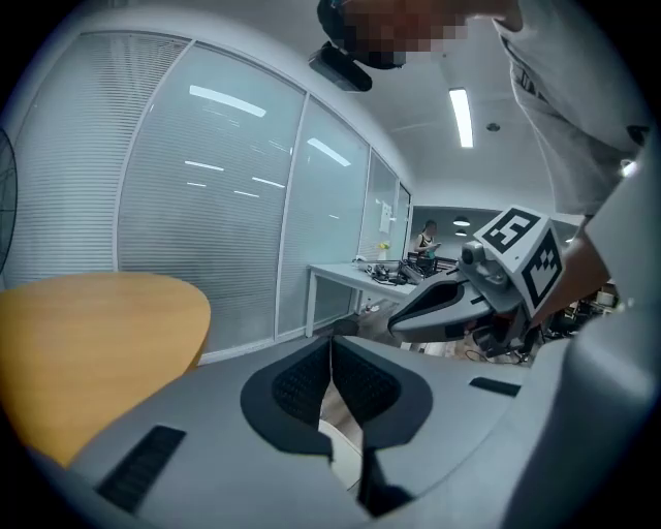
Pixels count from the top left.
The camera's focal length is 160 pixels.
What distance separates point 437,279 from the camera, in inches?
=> Roughly 7.0 in.
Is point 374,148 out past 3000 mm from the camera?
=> No.
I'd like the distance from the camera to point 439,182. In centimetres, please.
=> Roughly 287.3 cm.
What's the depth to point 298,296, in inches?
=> Roughly 55.6 in.
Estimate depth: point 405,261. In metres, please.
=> Roughly 1.153 m.
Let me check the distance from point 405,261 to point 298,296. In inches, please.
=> Roughly 38.0 in.
